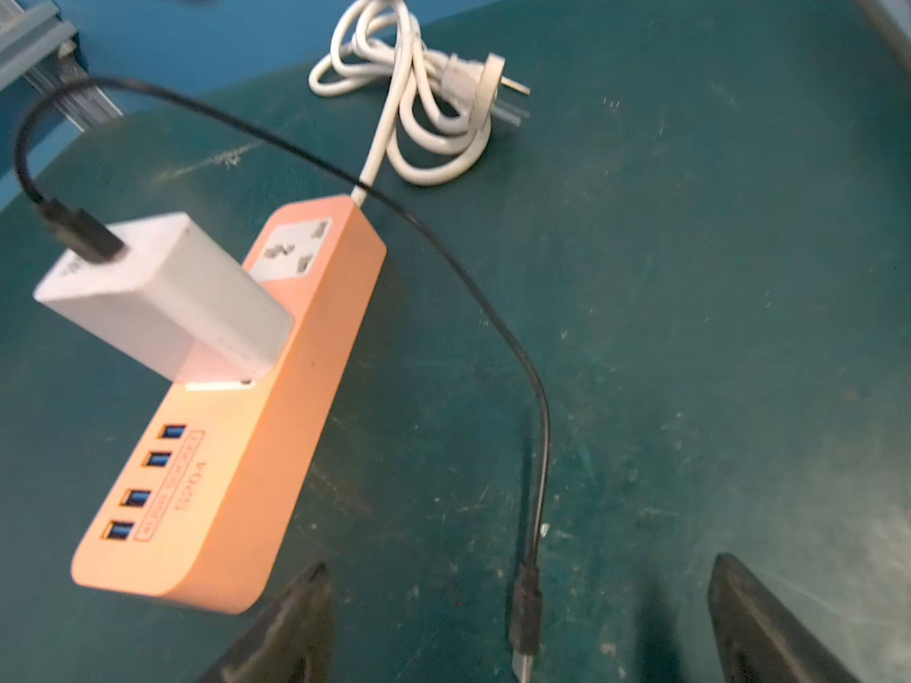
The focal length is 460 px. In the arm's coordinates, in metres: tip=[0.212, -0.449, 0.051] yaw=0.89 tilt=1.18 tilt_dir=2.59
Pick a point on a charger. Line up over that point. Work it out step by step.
Charger: pixel (165, 294)
Spot straight below the gripper: (560, 597)
Error right in the image ~ -0.094 m
Error up in the image ~ 0.062 m
Image right, in the arm's axes = (cos(yaw), sin(yaw)) = (cos(0.89), sin(0.89)) = (0.629, 0.777)
Image up, in the arm's axes = (-sin(yaw), cos(yaw)) = (-0.777, 0.629)
Move = error right * image right + error up * image up = -0.094 * (0.629, 0.777) + 0.062 * (-0.777, 0.629) = (-0.107, -0.034) m
Target = tip + move = (0.212, -0.449) + (-0.107, -0.034) = (0.105, -0.483) m
Length of the move = sqrt((-0.107)**2 + (-0.034)**2) = 0.112 m
Lined up before moving (within 0.02 m)? 0.112 >= 0.02, so no
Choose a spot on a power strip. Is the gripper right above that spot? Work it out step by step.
Power strip: pixel (264, 430)
Spot straight below the gripper: (560, 597)
Error right in the image ~ -0.090 m
Error up in the image ~ 0.043 m
Image right, in the arm's axes = (cos(yaw), sin(yaw)) = (cos(0.89), sin(0.89)) = (0.629, 0.777)
Image up, in the arm's axes = (-sin(yaw), cos(yaw)) = (-0.777, 0.629)
Move = error right * image right + error up * image up = -0.090 * (0.629, 0.777) + 0.043 * (-0.777, 0.629) = (-0.090, -0.043) m
Target = tip + move = (0.212, -0.449) + (-0.090, -0.043) = (0.122, -0.492) m
Length of the move = sqrt((-0.090)**2 + (-0.043)**2) = 0.100 m
Lined up (within 0.02 m)? 0.100 >= 0.02, so no
